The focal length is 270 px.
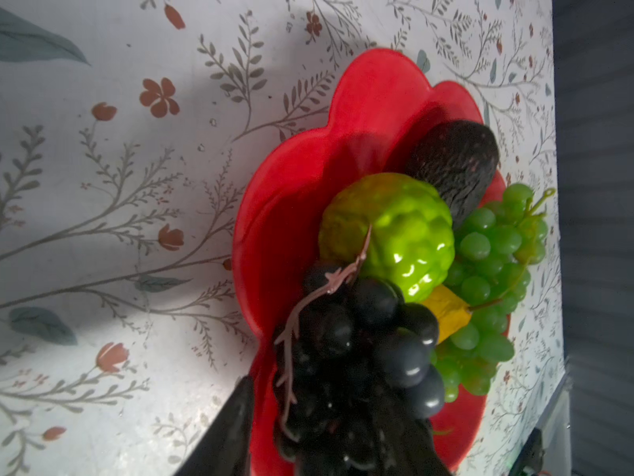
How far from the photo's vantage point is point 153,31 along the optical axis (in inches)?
4.65

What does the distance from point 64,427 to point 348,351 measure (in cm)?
11.8

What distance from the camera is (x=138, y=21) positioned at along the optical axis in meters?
0.12

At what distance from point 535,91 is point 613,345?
1.547 ft

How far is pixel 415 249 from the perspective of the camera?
12.1cm

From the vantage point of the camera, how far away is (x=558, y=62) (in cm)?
49.6

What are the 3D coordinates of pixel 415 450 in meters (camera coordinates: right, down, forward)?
(0.023, 0.047, 0.064)

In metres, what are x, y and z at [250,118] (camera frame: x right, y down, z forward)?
(-0.037, -0.062, 0.146)

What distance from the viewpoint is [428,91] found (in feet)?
0.53

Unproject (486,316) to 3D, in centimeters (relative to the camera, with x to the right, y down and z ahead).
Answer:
(11.4, 5.0, 18.4)

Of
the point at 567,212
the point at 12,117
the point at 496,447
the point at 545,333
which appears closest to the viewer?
the point at 12,117

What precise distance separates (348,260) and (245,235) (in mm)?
49

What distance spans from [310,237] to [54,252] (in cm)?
10.7

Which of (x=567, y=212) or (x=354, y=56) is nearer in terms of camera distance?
(x=354, y=56)

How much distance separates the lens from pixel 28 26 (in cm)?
9.5

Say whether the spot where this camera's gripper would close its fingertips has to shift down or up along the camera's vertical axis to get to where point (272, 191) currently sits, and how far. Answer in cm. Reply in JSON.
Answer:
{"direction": "up", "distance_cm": 6.8}

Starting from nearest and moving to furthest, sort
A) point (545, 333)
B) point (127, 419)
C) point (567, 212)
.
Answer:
point (127, 419)
point (545, 333)
point (567, 212)

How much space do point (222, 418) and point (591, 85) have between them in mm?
699

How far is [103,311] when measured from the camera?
0.11 m

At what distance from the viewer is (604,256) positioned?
501 mm

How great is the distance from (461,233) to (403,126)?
78 mm

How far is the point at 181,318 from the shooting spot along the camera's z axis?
0.13 m

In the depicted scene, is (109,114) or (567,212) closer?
(109,114)

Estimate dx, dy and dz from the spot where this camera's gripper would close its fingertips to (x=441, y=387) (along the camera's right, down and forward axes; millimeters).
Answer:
(47, -2, 0)

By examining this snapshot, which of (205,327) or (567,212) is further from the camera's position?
(567,212)

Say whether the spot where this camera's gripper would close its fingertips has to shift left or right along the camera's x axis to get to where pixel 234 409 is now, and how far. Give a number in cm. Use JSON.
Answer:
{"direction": "left", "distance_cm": 2.0}

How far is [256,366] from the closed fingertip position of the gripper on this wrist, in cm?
2.0
